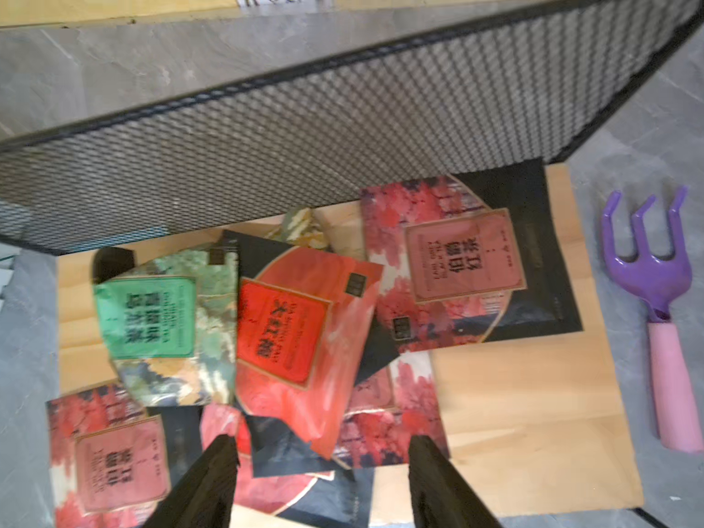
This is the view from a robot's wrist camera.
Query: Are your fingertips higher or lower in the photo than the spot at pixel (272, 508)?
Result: higher
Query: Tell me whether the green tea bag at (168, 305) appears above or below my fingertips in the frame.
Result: above
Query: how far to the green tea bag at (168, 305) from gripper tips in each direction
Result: left 7.3 cm; up 0.9 cm; forward 6.5 cm
